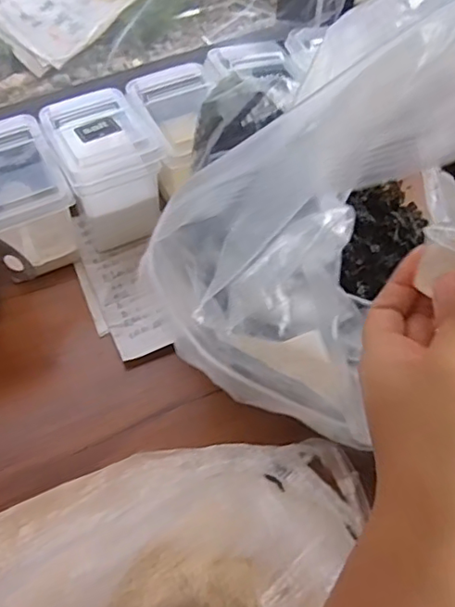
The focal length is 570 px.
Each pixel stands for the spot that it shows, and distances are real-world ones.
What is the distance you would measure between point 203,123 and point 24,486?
13.56 inches

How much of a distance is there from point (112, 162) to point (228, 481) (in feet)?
0.932

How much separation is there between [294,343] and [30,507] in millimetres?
247

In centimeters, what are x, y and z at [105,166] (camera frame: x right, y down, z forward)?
(-10.2, -11.4, 47.0)

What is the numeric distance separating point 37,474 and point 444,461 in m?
0.383

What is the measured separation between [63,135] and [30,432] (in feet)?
0.877

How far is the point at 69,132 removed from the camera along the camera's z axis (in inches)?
19.14

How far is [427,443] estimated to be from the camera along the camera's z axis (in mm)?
220

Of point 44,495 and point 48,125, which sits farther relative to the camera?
point 48,125

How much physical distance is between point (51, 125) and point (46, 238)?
0.331ft

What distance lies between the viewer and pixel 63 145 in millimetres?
475

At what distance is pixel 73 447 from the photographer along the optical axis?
19.85 inches

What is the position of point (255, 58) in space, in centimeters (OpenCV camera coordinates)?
(2.5, -22.8, 54.4)

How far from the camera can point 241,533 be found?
314 millimetres

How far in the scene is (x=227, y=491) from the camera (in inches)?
12.42

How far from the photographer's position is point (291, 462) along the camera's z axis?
0.350m

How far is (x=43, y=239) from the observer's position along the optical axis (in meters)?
0.523

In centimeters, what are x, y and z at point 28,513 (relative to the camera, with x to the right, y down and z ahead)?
(-13.7, 14.5, 37.7)

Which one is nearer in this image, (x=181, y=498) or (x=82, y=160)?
(x=181, y=498)

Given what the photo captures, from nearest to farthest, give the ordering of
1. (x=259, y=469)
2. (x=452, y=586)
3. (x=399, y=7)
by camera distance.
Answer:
(x=452, y=586) < (x=399, y=7) < (x=259, y=469)

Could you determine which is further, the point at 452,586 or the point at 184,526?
the point at 184,526

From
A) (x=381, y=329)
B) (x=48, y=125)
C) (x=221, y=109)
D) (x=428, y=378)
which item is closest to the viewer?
(x=428, y=378)

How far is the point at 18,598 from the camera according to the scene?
298 mm
